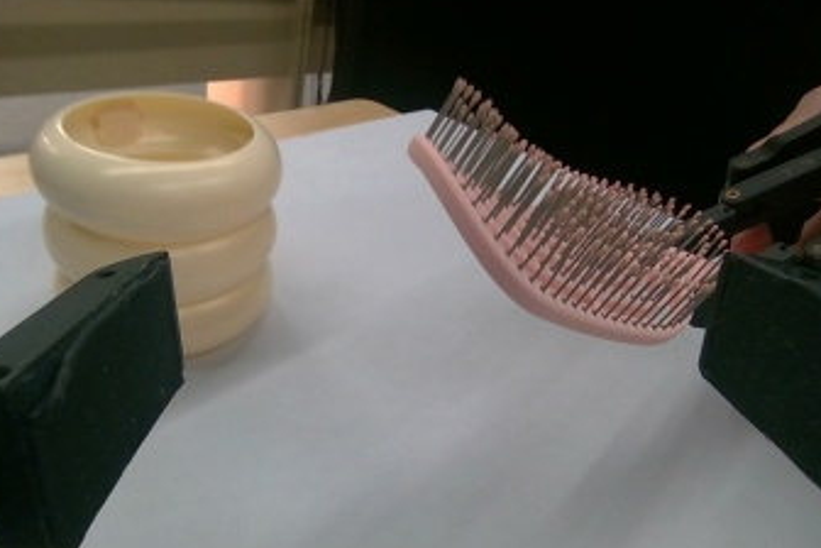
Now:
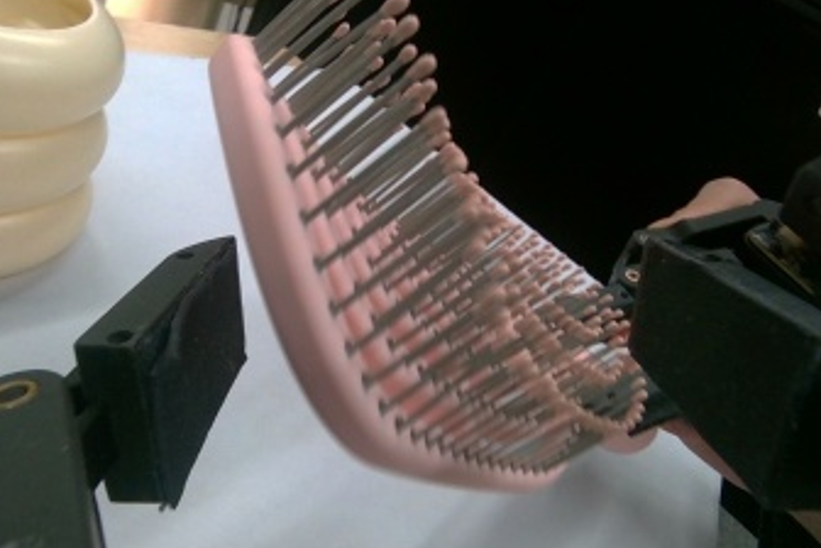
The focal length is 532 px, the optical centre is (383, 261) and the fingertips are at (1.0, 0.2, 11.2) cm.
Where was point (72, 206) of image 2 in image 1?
[260, 281]
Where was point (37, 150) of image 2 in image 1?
[232, 244]
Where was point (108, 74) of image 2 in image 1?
[273, 174]
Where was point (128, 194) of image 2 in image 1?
[289, 263]
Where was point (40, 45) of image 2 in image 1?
[227, 165]
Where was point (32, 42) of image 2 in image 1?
[221, 165]
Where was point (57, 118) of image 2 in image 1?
[241, 217]
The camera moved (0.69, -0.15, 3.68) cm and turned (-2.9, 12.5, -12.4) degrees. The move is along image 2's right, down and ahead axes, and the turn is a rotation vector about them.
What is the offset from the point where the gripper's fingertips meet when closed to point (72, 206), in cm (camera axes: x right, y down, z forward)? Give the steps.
Same point in image 1: (260, 281)
Lens distortion: small
Without the rotation = (260, 281) rotated by (2.9, -12.5, 12.4) degrees = (131, 212)
Shift in x = 131 − 72 = 59 px
Pixels from centre = 131 − 383 = -252 px
Depth = (focal length × move right − pixels from centre × move ahead) / shift = (532 × 0.69 − (-252) × 3.68) / 59 = (367.08 − (-927.36)) / 59 = 1294.44 / 59 = 21.9 cm
Right of the camera = (x − centre x) × depth / focal length = (72 − 383) × 21.9 / 532 = -12.8 cm
Down from the camera = (y − centre y) × depth / focal length = (206 − 261) × 21.9 / 532 = -2.3 cm
Offset = (right, down, depth) − fingertips = (-12.8, -2.3, 21.9) − (1.0, 0.2, 11.2) = (-13.8, -2.5, 10.7) cm
If I closed now, would that point be between the fingertips? no
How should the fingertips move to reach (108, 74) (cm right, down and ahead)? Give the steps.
Same point in image 1: (273, 174)
Lens distortion: small
Without the rotation = (273, 174) rotated by (2.9, -12.5, 12.4) degrees = (170, 103)
Shift in x = 170 − 108 = 62 px
Pixels from centre = 170 − 383 = -213 px
Depth = (focal length × move right − pixels from centre × move ahead) / shift = (532 × 0.69 − (-213) × 3.68) / 62 = (367.08 − (-783.84)) / 62 = 1150.92 / 62 = 18.6 cm
Right of the camera = (x − centre x) × depth / focal length = (108 − 383) × 18.6 / 532 = -9.6 cm
Down from the camera = (y − centre y) × depth / focal length = (74 − 261) × 18.6 / 532 = -6.5 cm
Offset = (right, down, depth) − fingertips = (-9.6, -6.5, 18.6) − (1.0, 0.2, 11.2) = (-10.6, -6.7, 7.4) cm
If I closed now, would that point be between the fingertips? no
